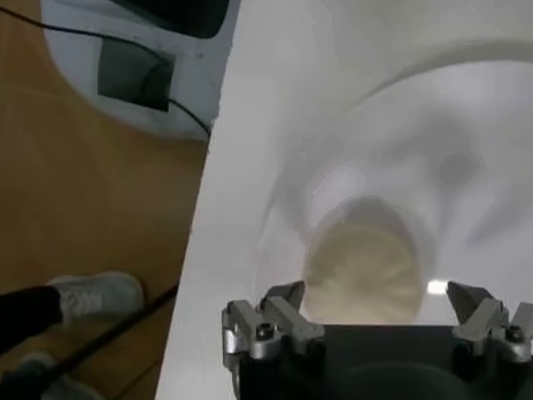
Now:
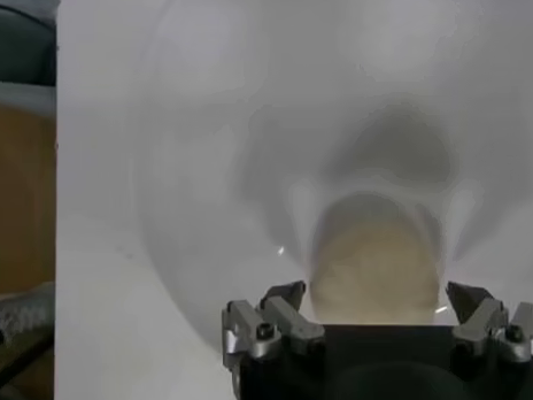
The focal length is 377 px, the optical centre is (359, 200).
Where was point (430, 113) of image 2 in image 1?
[523, 261]
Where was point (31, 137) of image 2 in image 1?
[120, 140]
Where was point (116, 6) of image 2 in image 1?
[263, 124]
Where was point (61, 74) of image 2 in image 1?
[207, 173]
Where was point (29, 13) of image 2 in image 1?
[148, 43]
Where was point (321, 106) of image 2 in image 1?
[424, 239]
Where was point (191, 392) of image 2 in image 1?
out of view
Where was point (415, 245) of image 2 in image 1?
hidden
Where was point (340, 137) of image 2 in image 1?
[437, 268]
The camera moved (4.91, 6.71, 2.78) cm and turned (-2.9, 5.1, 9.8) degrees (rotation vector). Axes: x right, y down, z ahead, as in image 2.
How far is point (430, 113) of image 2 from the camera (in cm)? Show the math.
Match in image 1: (523, 261)
Lens distortion: small
Corrected for the turn = (523, 261) rotated by (2.9, -5.1, -9.8) degrees = (490, 215)
Parallax in y = 215 - 113 = 102 px
Pixels from centre = 215 - 200 = 15 px
Depth = (focal length * move down - pixels from centre * move ahead) / parallax = (377 * 6.71 - 15 * 2.78) / 102 = (2529.67 - 41.7) / 102 = 2487.97 / 102 = 24.4 cm
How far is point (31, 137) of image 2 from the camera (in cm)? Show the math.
Match in image 1: (120, 140)
Lens distortion: small
Corrected for the turn = (120, 140) rotated by (2.9, -5.1, -9.8) degrees = (59, 164)
Parallax in x = 59 - 31 = 28 px
Pixels from centre = 59 - 359 = -300 px
Depth = (focal length * move right - pixels from centre * move ahead) / parallax = (377 * 4.91 - (-300) * 2.78) / 28 = (1851.07 - (-834)) / 28 = 2685.07 / 28 = 95.9 cm
